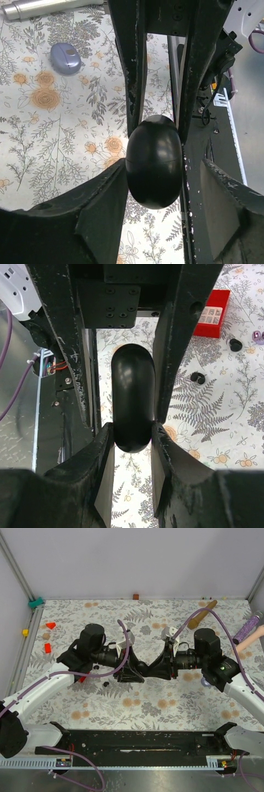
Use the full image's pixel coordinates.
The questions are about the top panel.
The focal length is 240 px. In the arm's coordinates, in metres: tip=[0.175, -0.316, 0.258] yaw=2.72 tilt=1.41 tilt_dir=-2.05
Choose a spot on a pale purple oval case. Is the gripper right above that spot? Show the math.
Pale purple oval case: pixel (65, 58)
Spot straight below the gripper: (113, 225)
Offset right in the picture ≈ -0.121 m
Offset up in the picture ≈ 0.270 m
Picture right, in the arm's axes = (cos(yaw), sin(yaw)) = (cos(2.72), sin(2.72)) = (-0.912, 0.409)
Picture up, in the arm's axes = (-sin(yaw), cos(yaw)) = (-0.409, -0.912)
Move = offset right * picture right + offset up * picture up = -0.121 * (-0.912, 0.409) + 0.270 * (-0.409, -0.912) = (0.000, -0.296) m
Goal = tip + move = (0.175, -0.316) + (0.000, -0.296) = (0.175, -0.612) m
Length of the move = sqrt(0.000^2 + (-0.296)^2) = 0.296 m
Lined up (within 0.02 m)? 0.296 >= 0.02, so no
